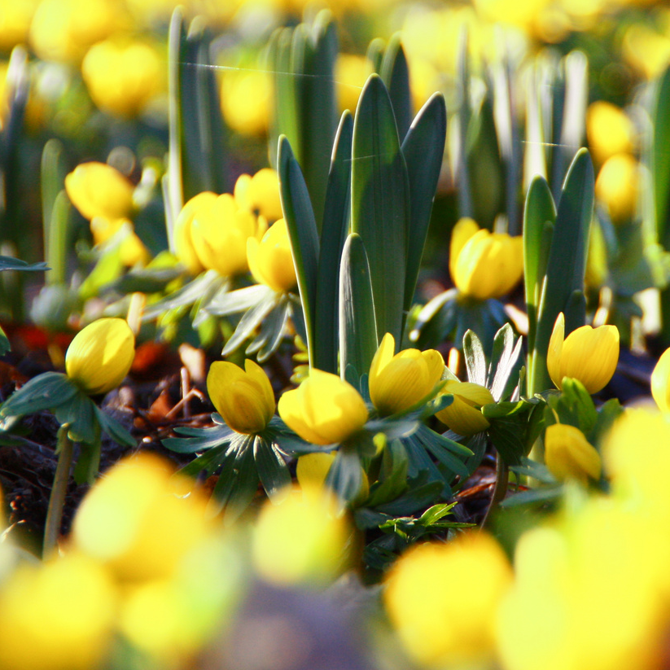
the green leaf at column 382, row 204 tip-to-tip length - 8 cm.
far object the green leaf at column 382, row 204 vs the yellow flower at column 448, row 599 - The green leaf.
the green leaf at column 382, row 204 est. width - 2 cm.
breadth of the yellow flower at column 448, row 599 - 2 cm.
